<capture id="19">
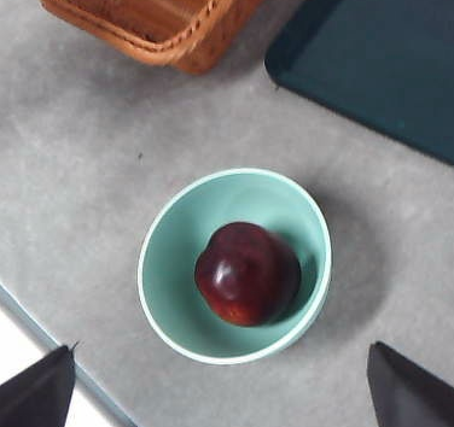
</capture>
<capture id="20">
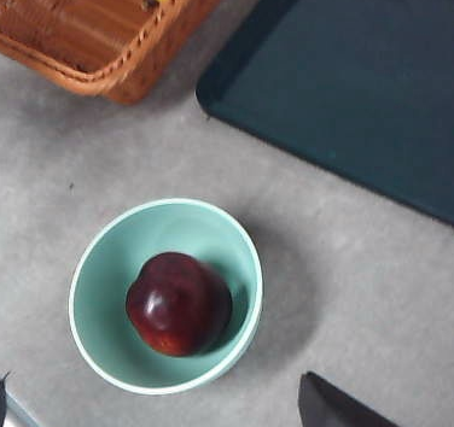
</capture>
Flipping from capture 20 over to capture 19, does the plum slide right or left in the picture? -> Right
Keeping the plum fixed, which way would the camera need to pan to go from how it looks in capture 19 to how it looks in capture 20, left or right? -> Right
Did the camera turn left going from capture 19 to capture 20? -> No
